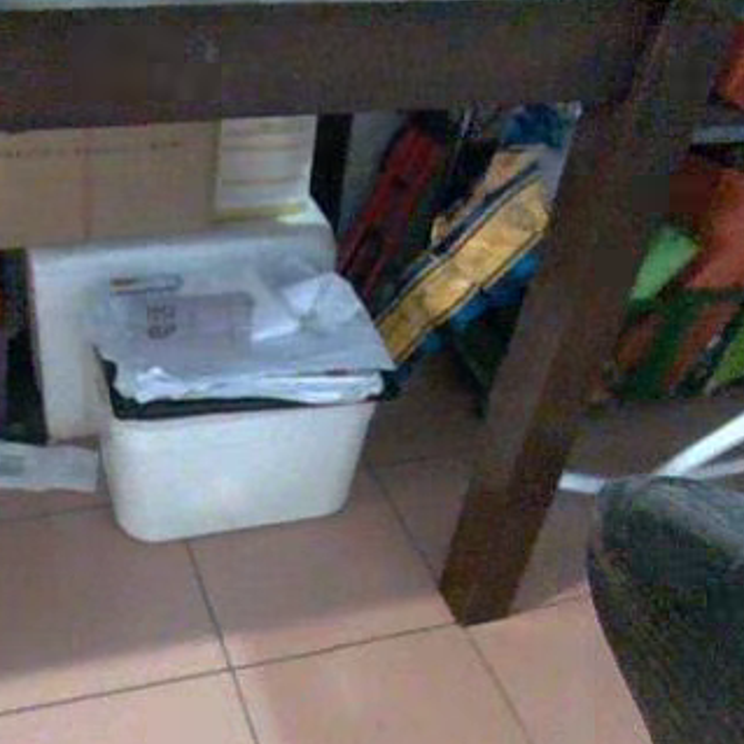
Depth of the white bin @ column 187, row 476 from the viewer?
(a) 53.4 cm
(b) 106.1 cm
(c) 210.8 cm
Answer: b
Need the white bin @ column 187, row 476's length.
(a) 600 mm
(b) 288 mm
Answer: b
